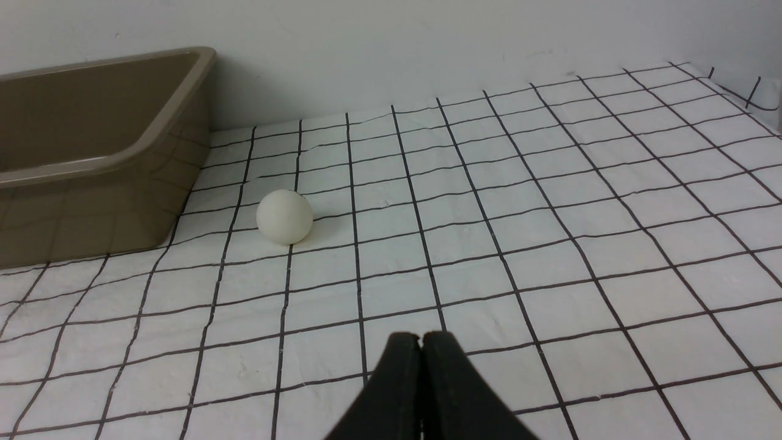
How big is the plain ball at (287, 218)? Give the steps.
True span ~ 4.1 cm
Opposite edges: (257, 208), (311, 226)
Span in the image = sqrt((311 - 257)**2 + (226 - 208)**2) = 57 px
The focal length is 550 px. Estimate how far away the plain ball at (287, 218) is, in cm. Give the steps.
Depth = focal length * true span / span in the image = 550 * 4.1 / 57 = 39.6 cm
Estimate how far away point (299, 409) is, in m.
0.297
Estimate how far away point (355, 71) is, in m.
0.573
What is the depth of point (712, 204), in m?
0.388
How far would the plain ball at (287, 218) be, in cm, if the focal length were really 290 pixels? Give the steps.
Depth = focal length * true span / span in the image = 290 * 4.1 / 57 = 20.9 cm
